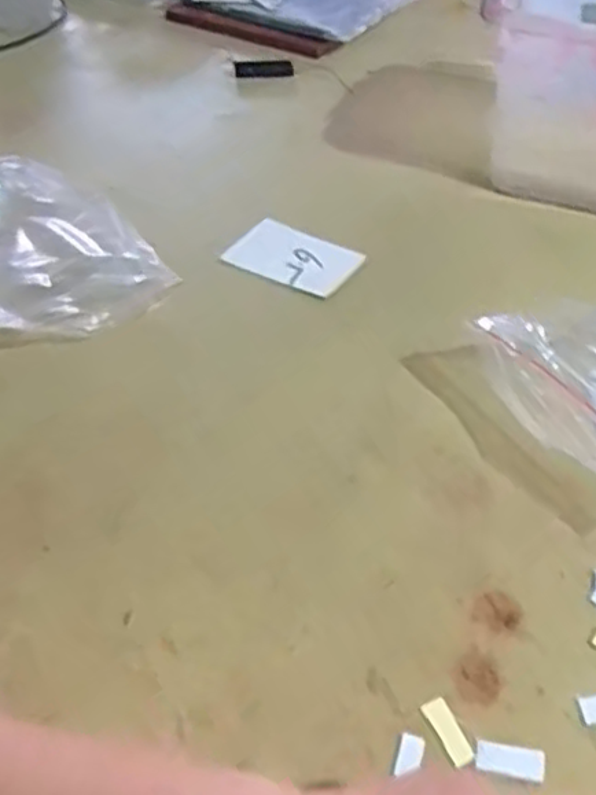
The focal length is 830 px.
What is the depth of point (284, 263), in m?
0.623
